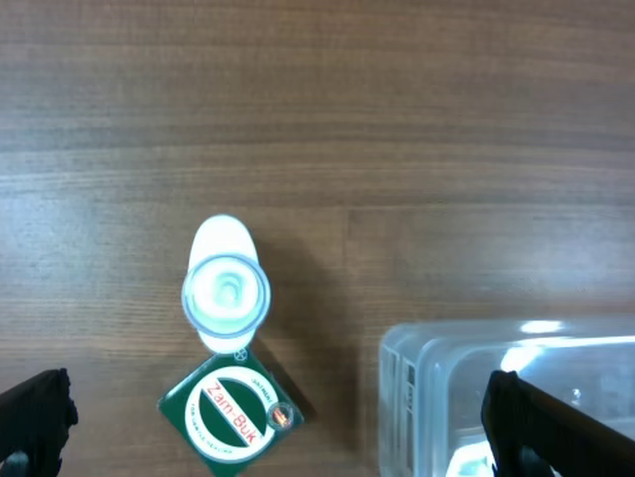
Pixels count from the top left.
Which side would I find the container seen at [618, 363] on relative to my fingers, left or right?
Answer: right
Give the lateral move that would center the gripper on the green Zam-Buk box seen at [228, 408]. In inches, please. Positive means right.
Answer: -1.2
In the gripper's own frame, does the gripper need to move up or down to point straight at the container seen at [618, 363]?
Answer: down
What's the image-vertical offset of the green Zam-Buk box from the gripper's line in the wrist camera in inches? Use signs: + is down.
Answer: 5.1
